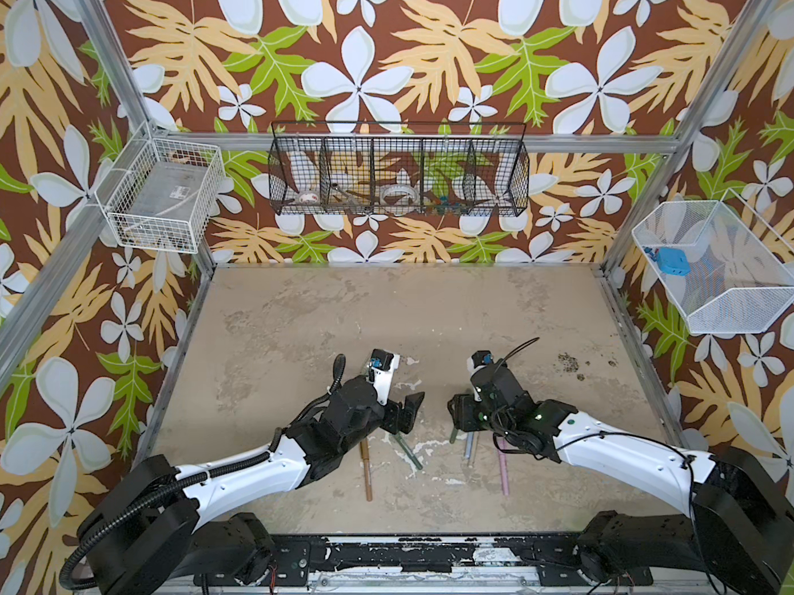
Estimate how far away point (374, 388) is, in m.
0.653
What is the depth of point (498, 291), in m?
1.168
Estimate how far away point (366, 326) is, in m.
1.092
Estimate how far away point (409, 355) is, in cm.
103.5
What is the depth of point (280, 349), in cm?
105.2
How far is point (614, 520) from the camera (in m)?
0.654
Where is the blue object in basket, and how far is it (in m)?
(671, 262), 0.867 m
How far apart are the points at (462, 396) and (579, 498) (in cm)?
33.0
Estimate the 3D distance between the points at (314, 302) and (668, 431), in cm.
90.4
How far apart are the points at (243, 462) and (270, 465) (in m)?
0.039
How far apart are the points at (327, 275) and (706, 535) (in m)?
0.983
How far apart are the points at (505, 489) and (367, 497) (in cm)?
27.6
